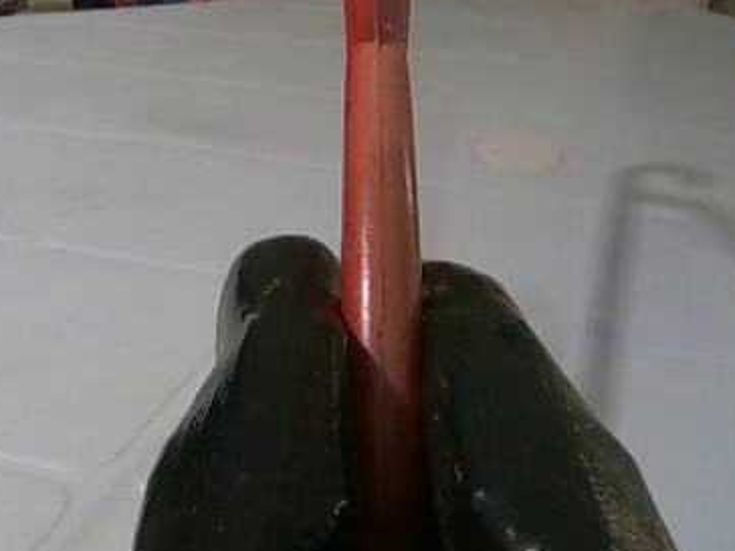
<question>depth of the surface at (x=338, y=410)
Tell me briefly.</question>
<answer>Approximately 0.066 m.</answer>
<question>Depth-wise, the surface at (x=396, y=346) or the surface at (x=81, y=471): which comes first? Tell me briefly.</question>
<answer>Should be the surface at (x=396, y=346).</answer>
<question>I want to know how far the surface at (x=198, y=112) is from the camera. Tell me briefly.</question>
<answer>Depth: 0.485 m.</answer>
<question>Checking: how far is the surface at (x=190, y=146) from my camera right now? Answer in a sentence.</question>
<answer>Its depth is about 0.443 m.</answer>
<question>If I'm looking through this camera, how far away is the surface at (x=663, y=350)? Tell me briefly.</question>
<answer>Roughly 0.310 m.</answer>
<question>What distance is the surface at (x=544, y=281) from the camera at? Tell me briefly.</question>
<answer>Somewhere near 0.345 m.</answer>
